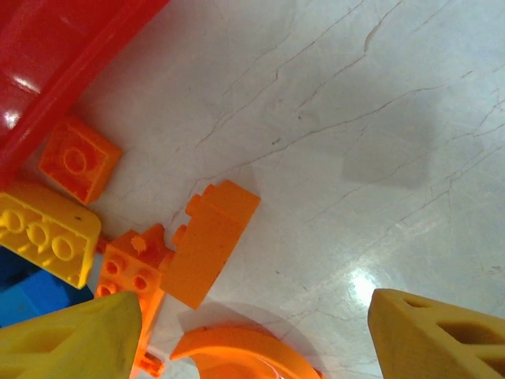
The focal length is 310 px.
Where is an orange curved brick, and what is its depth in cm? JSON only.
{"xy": [223, 351], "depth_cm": 16.0}
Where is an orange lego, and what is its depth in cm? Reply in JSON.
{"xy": [80, 159], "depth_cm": 15.2}
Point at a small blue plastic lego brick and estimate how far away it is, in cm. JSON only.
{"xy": [39, 295], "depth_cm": 17.7}
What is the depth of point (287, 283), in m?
0.153
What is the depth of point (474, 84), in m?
0.112
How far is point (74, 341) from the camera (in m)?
0.063
